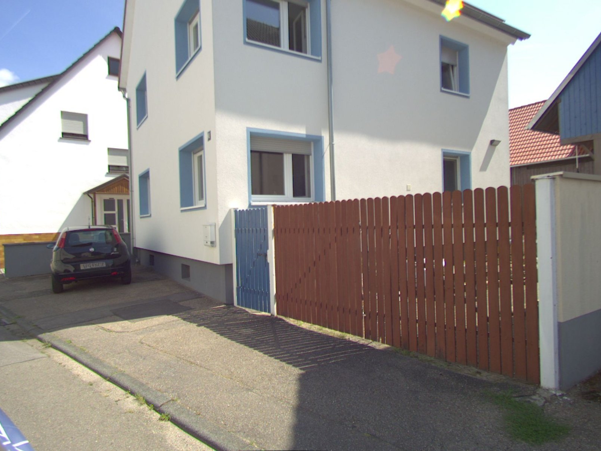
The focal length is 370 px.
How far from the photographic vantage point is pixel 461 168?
1054cm

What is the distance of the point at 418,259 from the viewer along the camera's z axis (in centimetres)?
391

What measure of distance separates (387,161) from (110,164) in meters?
13.7

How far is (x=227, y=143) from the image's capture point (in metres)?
6.47

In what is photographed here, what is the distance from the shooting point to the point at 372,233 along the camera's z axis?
14.1 feet

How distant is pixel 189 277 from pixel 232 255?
2.48 m

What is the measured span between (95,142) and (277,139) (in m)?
12.6

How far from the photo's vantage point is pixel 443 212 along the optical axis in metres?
3.69

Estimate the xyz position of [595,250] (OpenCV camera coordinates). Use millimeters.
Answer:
(2511, 203, 3281)

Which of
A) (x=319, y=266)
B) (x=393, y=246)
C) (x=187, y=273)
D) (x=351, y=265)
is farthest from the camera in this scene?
(x=187, y=273)

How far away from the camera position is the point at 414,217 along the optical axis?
3.90m

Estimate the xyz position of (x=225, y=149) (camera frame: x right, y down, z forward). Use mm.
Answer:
(-1305, -1281, 6420)

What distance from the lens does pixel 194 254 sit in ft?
24.5

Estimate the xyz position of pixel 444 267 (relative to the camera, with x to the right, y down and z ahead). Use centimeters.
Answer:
(140, 39, 371)

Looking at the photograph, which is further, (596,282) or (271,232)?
(271,232)

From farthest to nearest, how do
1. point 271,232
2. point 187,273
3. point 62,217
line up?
point 62,217, point 187,273, point 271,232

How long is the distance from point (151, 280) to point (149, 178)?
4.39 m

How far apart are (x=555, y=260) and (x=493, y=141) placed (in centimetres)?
898

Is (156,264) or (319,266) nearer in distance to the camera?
(319,266)

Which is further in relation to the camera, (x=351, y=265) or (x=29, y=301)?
(x=29, y=301)

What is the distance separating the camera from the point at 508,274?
3.28m

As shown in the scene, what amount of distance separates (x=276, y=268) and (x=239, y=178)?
1.81 meters

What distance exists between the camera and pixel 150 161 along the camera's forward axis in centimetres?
1061
